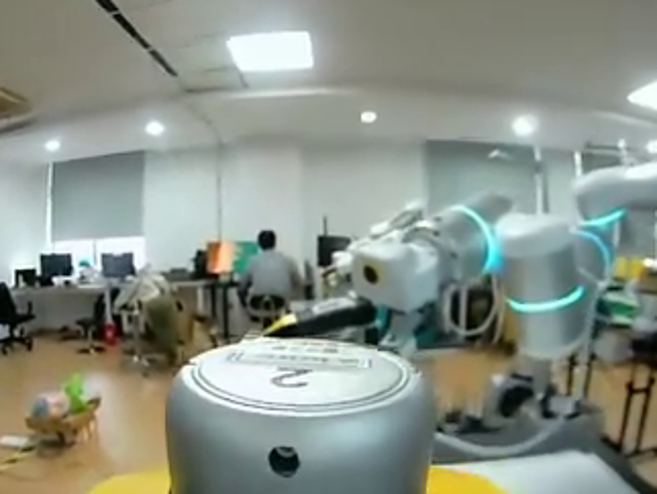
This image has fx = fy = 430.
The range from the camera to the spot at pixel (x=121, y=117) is 12.9 feet.
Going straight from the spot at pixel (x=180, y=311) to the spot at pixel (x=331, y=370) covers 12.1 feet.
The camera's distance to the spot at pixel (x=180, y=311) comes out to 11.5 feet.
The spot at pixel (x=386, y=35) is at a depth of 9.5 feet.
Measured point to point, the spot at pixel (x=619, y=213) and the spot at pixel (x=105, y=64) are 11.4 feet apart.
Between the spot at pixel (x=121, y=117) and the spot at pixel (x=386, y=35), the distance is 9.0 feet.
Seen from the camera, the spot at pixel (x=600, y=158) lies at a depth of 14.1 feet.
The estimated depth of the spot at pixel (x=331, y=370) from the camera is 0.3 feet.
